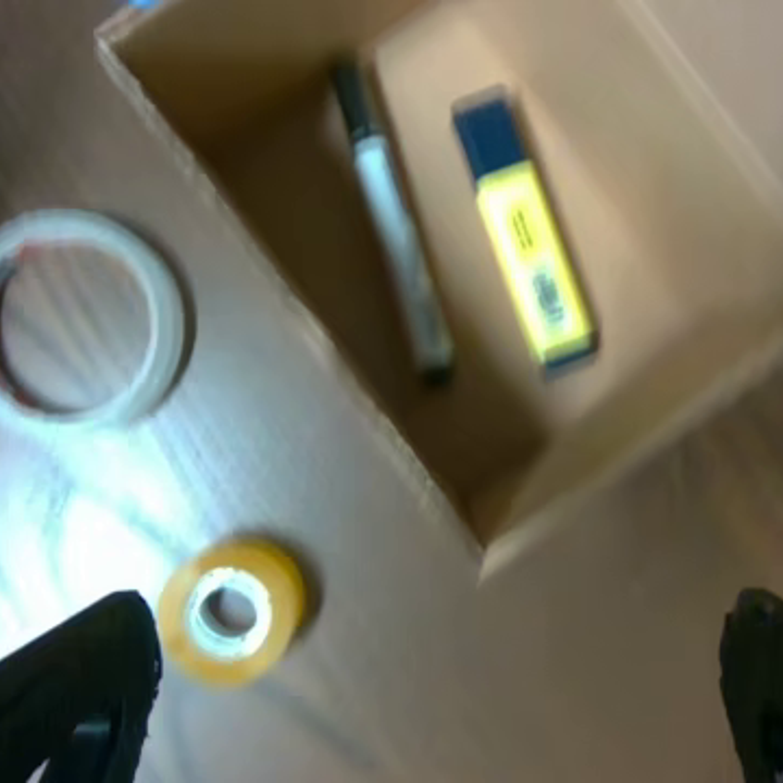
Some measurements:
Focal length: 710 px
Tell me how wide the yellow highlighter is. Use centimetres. 2.7 cm.
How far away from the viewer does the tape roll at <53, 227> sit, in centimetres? 29.3 cm.
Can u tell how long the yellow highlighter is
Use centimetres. 11.7 cm.
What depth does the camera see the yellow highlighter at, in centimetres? 29.0 cm.
